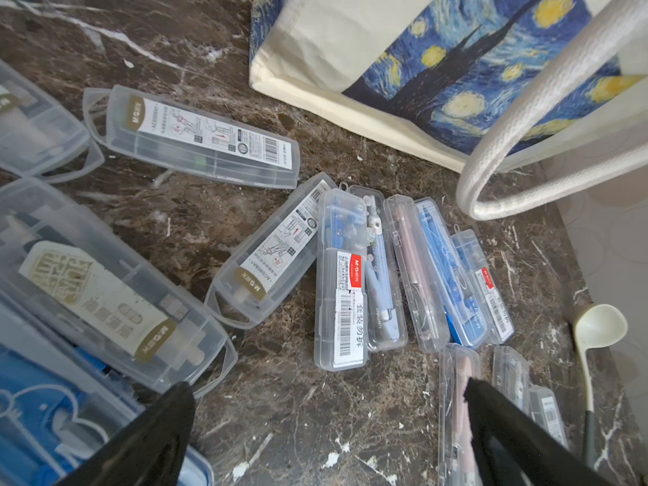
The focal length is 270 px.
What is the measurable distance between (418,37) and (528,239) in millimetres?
411

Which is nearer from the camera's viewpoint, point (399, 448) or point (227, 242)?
point (227, 242)

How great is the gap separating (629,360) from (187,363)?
77.8 cm

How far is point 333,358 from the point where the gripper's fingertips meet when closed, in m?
0.092

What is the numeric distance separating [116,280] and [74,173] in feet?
0.218

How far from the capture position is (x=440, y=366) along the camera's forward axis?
260 millimetres

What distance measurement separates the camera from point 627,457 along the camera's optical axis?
15.84 inches

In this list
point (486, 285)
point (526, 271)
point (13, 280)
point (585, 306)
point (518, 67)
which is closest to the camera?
point (13, 280)

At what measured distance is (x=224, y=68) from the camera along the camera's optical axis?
0.781 feet

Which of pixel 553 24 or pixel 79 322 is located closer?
pixel 79 322

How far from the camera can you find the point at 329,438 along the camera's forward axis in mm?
190

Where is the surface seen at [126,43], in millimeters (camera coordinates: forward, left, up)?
(201, 144, 136)

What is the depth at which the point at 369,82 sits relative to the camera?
0.217 m

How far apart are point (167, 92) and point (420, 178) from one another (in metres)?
0.277

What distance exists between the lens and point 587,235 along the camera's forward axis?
58.0 centimetres

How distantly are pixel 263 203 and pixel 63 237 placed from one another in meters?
0.118

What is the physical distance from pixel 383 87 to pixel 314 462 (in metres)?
0.263

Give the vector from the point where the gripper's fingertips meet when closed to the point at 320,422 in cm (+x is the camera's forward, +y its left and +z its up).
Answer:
(9.5, 0.4, -6.7)

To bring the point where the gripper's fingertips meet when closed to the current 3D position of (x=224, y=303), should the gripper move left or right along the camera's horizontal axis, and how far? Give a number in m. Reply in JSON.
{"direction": "left", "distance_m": 0.064}

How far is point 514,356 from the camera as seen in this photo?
303 mm

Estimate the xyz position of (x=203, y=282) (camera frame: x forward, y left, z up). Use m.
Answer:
(0.179, 0.079, -0.024)

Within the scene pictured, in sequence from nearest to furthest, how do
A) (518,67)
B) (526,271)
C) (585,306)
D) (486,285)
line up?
(518,67) < (486,285) < (526,271) < (585,306)

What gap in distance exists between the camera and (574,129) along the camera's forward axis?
0.934 ft

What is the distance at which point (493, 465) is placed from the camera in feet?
0.265

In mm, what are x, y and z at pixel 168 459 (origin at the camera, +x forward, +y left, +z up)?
(83, 47, -61)

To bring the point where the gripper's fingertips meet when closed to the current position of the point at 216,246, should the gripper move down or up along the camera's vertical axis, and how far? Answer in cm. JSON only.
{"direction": "up", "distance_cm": 4.8}

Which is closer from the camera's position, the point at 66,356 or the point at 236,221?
the point at 66,356
